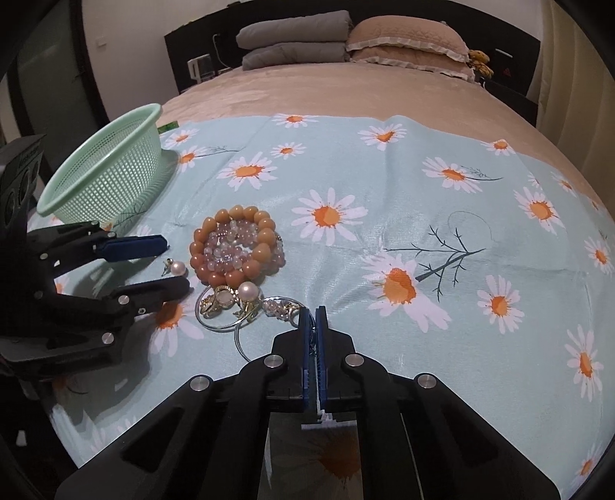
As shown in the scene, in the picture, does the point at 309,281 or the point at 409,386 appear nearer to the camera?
the point at 409,386

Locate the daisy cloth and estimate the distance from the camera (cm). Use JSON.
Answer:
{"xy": [383, 185], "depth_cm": 18.2}

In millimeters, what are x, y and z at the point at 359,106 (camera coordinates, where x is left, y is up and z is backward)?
(-87, 242, -320)

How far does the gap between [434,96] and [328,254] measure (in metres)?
0.528

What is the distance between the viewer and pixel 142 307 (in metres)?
0.111

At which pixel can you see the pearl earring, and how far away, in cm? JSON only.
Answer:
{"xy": [177, 268], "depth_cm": 15.0}

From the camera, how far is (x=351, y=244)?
5.98 inches

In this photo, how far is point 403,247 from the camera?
144 millimetres

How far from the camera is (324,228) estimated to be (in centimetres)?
16.3

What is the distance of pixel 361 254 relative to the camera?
5.76 inches

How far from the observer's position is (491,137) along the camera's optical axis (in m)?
0.252

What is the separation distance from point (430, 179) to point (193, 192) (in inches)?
8.72

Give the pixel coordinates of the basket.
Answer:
(103, 181)

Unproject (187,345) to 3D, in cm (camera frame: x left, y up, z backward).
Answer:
(6.7, -5.0, -11.5)

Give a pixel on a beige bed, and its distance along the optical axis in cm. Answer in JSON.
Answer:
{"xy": [326, 89], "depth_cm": 41.6}

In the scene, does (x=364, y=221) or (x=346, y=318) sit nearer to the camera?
(x=346, y=318)

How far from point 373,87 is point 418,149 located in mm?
348

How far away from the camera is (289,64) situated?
3.226ft

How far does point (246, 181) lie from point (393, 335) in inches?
7.00

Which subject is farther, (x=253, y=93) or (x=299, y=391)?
(x=253, y=93)

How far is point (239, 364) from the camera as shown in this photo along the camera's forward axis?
0.355 ft
